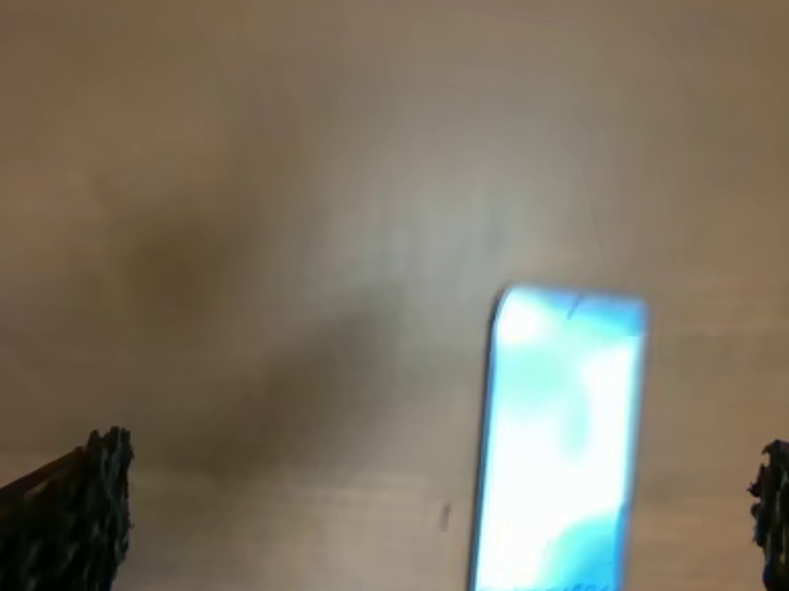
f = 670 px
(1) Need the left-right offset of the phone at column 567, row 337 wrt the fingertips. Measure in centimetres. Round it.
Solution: right by 6 cm
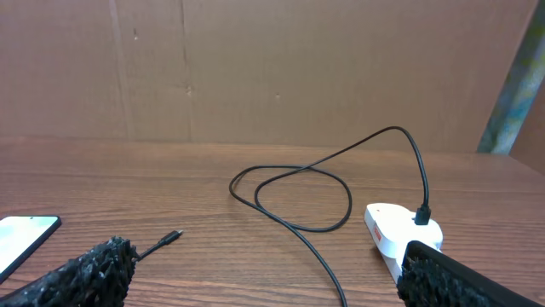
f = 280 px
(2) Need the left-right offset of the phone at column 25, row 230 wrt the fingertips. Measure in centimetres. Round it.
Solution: left by 31 cm
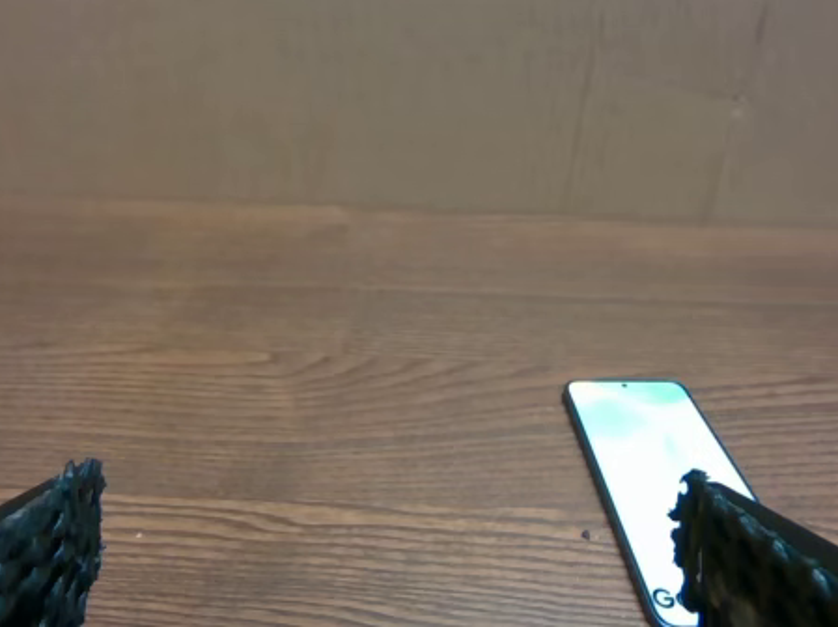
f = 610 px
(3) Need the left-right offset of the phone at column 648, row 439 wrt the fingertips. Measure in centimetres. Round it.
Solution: right by 14 cm
